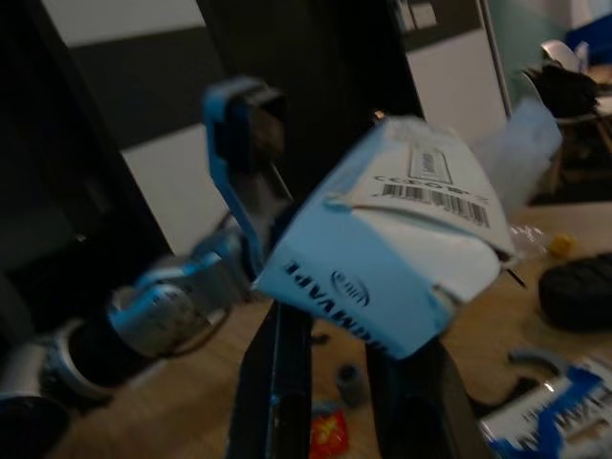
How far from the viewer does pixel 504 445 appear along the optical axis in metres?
0.243

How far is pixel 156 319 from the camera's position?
26.8 centimetres

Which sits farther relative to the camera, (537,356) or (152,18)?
(152,18)

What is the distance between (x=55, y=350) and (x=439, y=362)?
0.312m

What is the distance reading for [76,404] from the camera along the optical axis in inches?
11.55

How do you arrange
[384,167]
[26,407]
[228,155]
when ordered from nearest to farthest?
[384,167], [228,155], [26,407]

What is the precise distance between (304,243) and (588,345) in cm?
34.0

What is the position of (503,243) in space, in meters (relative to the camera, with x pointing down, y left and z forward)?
(0.004, -0.039, 0.078)

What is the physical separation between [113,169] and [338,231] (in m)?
0.890

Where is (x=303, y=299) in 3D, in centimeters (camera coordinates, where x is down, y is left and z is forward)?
(1.3, 0.1, 6.9)

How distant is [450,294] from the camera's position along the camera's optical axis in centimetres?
6.4

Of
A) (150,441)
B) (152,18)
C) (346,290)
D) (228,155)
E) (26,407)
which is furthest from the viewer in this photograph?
(152,18)

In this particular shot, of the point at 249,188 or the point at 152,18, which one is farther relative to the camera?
the point at 152,18

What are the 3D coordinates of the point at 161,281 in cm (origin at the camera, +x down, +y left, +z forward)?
(4.0, 10.3, 26.9)

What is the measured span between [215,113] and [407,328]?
0.166m

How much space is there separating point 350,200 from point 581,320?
337 mm

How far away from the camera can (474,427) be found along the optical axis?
0.061 metres

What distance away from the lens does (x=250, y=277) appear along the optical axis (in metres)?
0.258

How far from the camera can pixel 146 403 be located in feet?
1.561

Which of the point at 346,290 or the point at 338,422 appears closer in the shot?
the point at 346,290

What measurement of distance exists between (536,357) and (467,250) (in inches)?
11.69

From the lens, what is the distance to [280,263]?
0.231 ft

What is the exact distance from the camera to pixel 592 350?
11.84 inches
